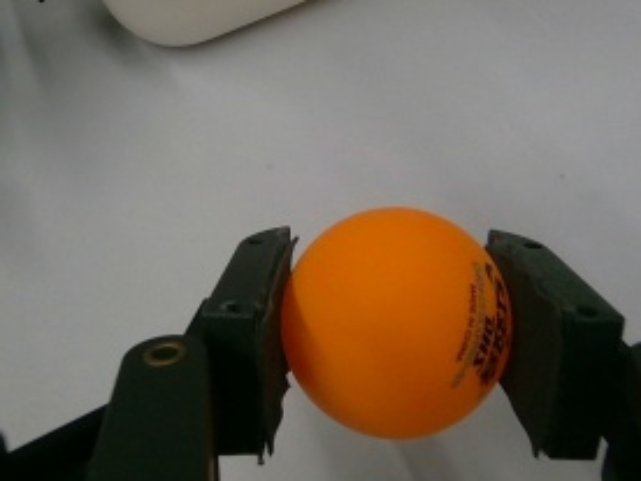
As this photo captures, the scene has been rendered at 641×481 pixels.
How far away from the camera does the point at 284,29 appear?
0.23 m

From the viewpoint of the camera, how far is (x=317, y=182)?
0.605ft

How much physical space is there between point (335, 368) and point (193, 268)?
0.354ft

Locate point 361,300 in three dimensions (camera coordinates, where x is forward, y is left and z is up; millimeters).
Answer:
(75, -6, -9)

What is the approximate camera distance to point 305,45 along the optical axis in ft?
0.72

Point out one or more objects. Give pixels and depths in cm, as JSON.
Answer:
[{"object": "orange ball", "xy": [393, 321], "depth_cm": 7.3}]

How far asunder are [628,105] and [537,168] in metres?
0.05

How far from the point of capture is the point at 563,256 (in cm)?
15.9

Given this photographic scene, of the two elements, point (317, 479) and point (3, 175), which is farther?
point (3, 175)

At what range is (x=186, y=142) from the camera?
0.20 meters

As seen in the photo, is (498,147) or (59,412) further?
(498,147)

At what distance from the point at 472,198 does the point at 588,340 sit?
0.362ft

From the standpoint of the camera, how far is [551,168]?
176 mm

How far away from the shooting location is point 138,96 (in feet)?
0.71

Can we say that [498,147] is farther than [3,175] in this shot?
No

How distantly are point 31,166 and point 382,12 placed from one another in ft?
0.53

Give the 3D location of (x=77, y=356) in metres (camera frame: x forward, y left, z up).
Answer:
(0.163, 0.077, -0.037)

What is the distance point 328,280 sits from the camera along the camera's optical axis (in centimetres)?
7.9
